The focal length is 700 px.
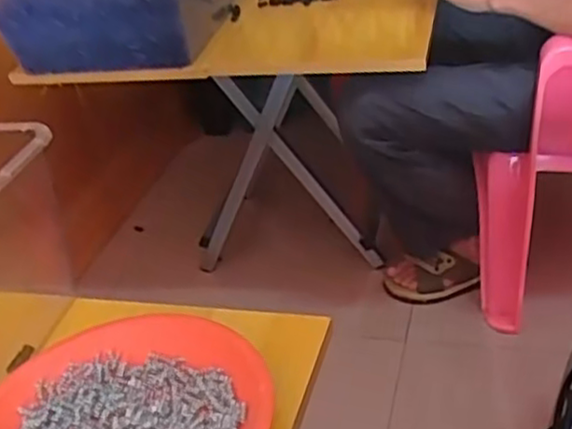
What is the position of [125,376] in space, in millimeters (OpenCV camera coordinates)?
(-111, 114, 504)

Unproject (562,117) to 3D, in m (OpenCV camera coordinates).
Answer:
(0.392, -0.138, 0.963)

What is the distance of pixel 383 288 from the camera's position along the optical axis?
131.4cm

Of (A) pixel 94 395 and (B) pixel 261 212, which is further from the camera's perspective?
(B) pixel 261 212

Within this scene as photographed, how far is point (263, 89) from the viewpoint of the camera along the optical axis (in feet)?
3.841

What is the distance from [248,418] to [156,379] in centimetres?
8.6

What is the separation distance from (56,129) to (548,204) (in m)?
1.027

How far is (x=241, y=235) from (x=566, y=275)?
787 millimetres

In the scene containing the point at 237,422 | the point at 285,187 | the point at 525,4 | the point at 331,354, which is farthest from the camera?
the point at 285,187

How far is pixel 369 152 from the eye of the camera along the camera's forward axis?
3.414ft

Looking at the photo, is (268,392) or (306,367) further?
(306,367)

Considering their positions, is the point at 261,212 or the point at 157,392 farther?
the point at 261,212

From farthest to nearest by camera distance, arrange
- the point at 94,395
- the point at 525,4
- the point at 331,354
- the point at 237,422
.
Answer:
1. the point at 331,354
2. the point at 525,4
3. the point at 94,395
4. the point at 237,422

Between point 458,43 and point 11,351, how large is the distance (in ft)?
3.028

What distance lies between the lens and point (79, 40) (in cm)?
97.9

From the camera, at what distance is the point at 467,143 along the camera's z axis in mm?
1003

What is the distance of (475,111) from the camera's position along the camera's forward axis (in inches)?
37.70

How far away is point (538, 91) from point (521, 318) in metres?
0.417

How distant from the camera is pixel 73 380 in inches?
19.89

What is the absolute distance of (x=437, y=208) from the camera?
118.3cm

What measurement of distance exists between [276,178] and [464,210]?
1.787 feet

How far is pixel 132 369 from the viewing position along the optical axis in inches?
19.99

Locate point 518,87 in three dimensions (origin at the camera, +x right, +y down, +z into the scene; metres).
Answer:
(0.319, -0.175, 0.937)
